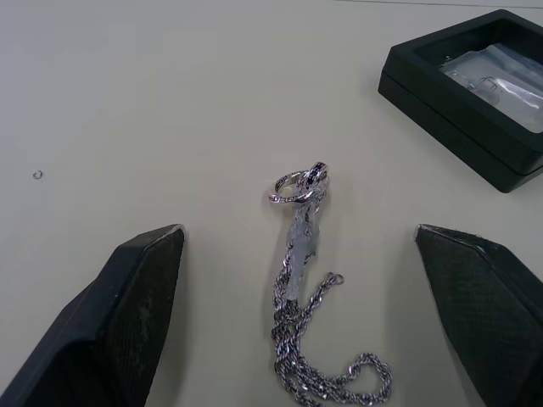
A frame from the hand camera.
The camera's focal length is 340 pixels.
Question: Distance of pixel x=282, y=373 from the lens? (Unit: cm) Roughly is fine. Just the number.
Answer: 8

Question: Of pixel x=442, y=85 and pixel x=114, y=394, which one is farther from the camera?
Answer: pixel x=442, y=85

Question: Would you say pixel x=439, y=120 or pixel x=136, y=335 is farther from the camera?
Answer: pixel x=439, y=120

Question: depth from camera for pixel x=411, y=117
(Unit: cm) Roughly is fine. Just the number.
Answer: 14

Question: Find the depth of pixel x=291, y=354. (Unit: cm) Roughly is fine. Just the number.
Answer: 8

